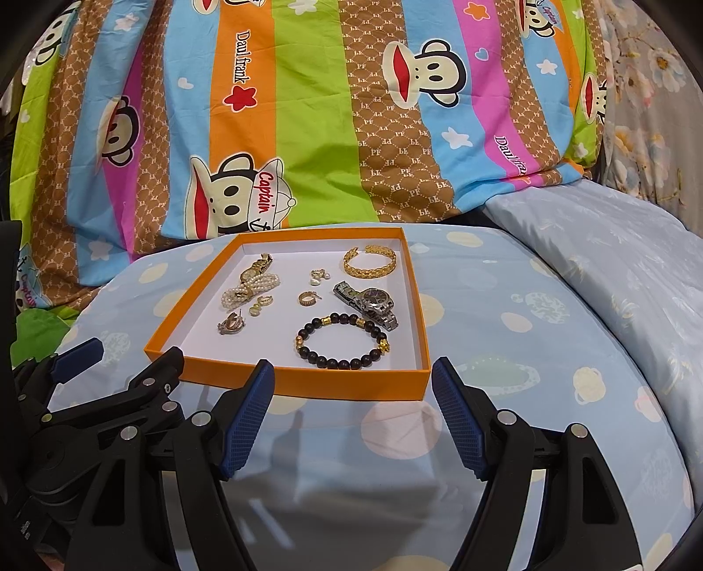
Query: Depth estimate for the gold watch at (255, 269), please. [inches]
Result: around 11.4 inches
Query: Could you estimate how far the silver watch at (369, 303) is from the camera? [inches]
Result: around 8.5 inches
Query: closer to camera: the light blue cushion at (527, 352) or the orange tray at (308, 384)?
Result: the orange tray
Query: How far into the scene is the striped cartoon-monkey blanket at (308, 110), counting from the camera? [inches]
Result: around 16.8 inches
Query: Let me know the depth of the surface at (199, 366). [inches]
Result: around 6.3 inches
